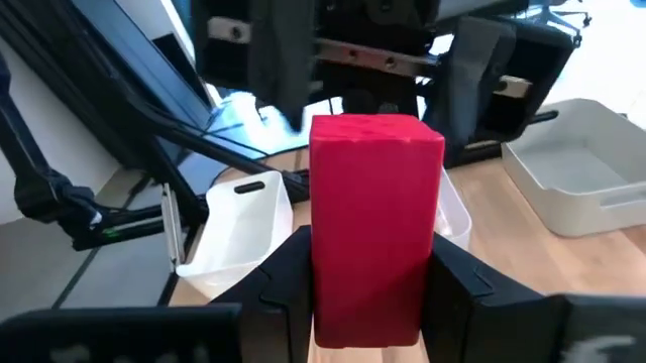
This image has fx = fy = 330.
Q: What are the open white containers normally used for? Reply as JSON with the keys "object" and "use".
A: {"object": "open white containers", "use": "holding and sorting small items"}
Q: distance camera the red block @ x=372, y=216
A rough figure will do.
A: 3 in
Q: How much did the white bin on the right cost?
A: The photo doesn't show what it cost, so I can't tell.
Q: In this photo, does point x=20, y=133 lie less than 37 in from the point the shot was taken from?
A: yes
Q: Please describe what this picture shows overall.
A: A black gripper is in the foreground, with a bright red rectangular block between its fingers. Behind it are white plastic containers on a light wooden surface, along with dark robotic equipment and a cable. The background is very bright in places, with a grey floor visible on the left.
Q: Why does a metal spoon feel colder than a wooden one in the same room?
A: Metal conducts heat away from your hand faster than wood does, so it feels colder even at the same temperature.
